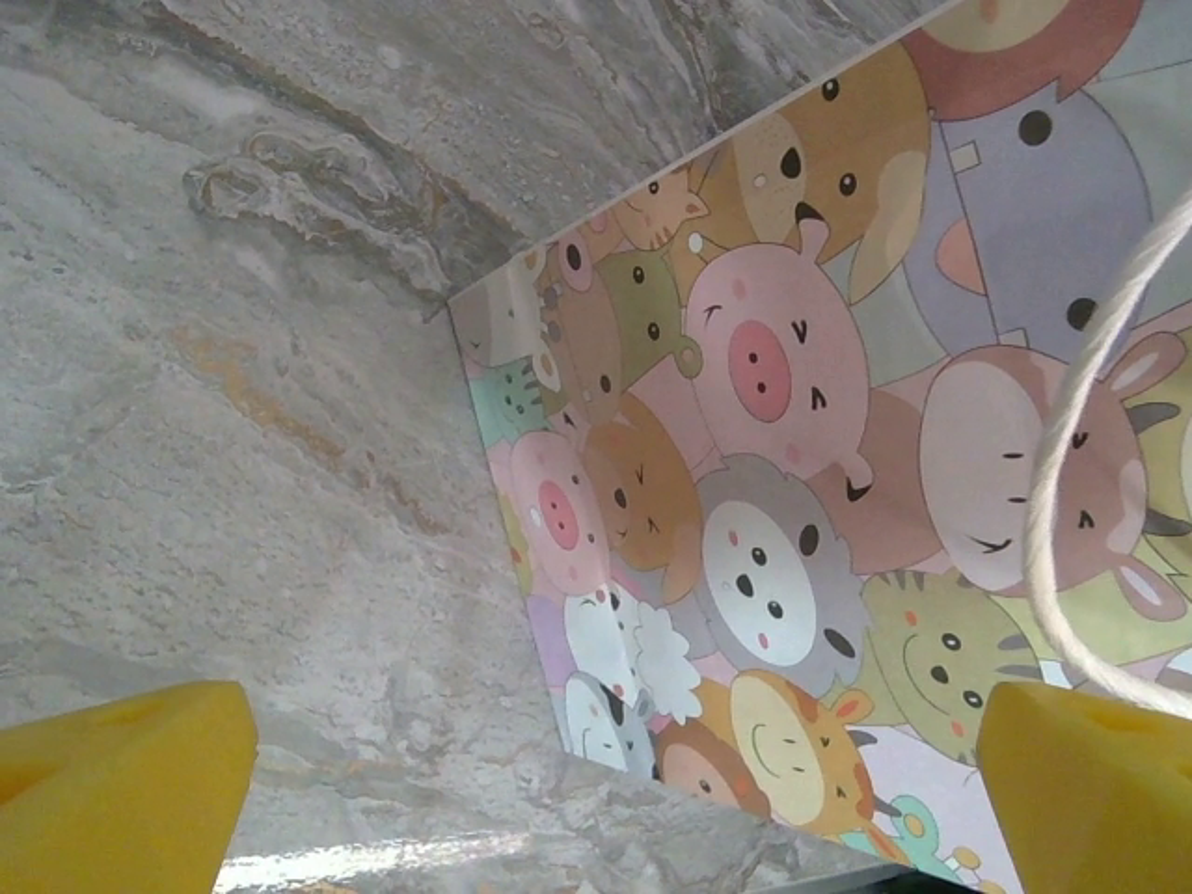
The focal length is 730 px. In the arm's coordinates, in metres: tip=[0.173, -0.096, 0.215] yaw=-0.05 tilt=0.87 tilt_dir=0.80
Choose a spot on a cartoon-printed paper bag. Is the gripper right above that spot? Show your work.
Cartoon-printed paper bag: pixel (764, 390)
Spot straight below the gripper: (252, 624)
Gap right in the picture ≈ 0.087 m
Gap up in the picture ≈ 0.065 m
Picture right, in the arm's axes = (cos(yaw), sin(yaw)) = (cos(-0.05), sin(-0.05)) = (0.999, -0.050)
Picture up, in the arm's axes = (-sin(yaw), cos(yaw)) = (0.050, 0.999)
Move = gap right × picture right + gap up × picture up = 0.087 × (0.999, -0.050) + 0.065 × (0.050, 0.999) = (0.090, 0.061) m
New position = tip + move = (0.173, -0.096) + (0.090, 0.061) = (0.263, -0.035) m
Length of the move = √(0.090² + 0.061²) = 0.109 m
Lined up (within 0.02 m)? 0.109 ≥ 0.02, so no
